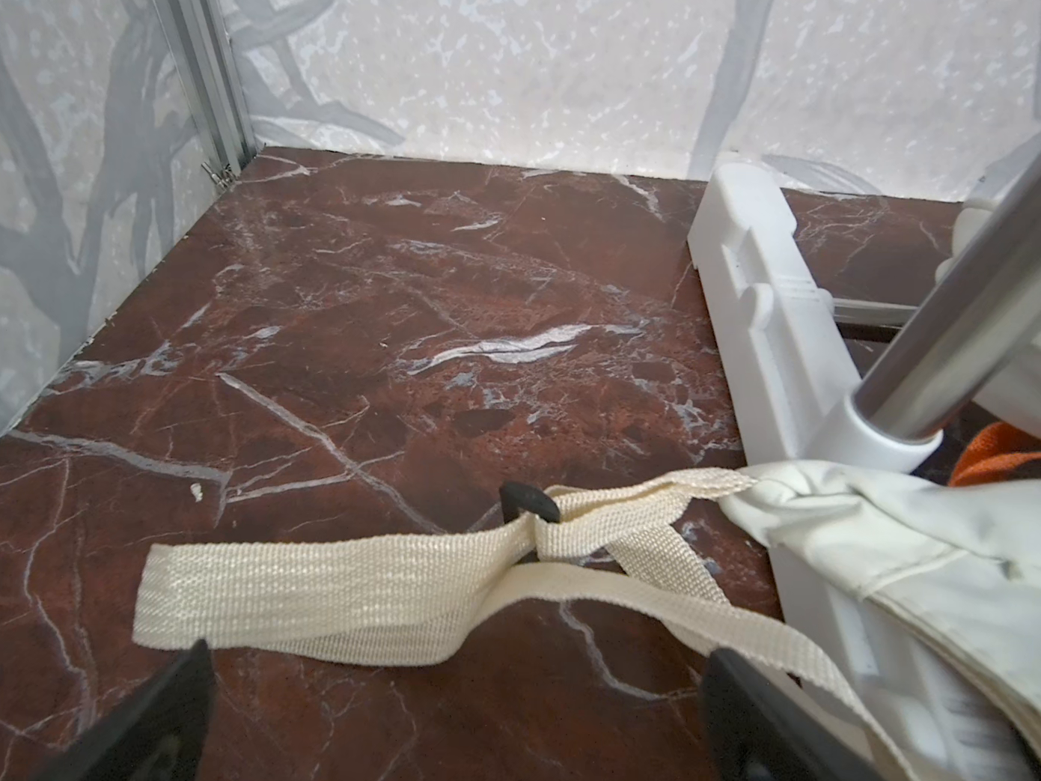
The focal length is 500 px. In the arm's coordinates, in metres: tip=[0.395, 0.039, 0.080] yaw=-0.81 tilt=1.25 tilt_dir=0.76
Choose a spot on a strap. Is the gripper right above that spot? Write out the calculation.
Strap: at (381, 600)
Spot straight below the gripper: (457, 759)
Offset right in the picture ≈ -0.025 m
Offset up in the picture ≈ 0.040 m
Picture right, in the arm's axes = (cos(yaw), sin(yaw)) = (cos(-0.81), sin(-0.81)) = (0.689, -0.724)
Picture up, in the arm's axes = (-sin(yaw), cos(yaw)) = (0.724, 0.689)
Move = offset right × picture right + offset up × picture up = -0.025 × (0.689, -0.724) + 0.040 × (0.724, 0.689) = (0.012, 0.046) m
New position = tip + move = (0.395, 0.039) + (0.012, 0.046) = (0.407, 0.085) m
Length of the move = √(0.012² + 0.046²) = 0.048 m
Lined up (within 0.02 m)? 0.048 ≥ 0.02, so no
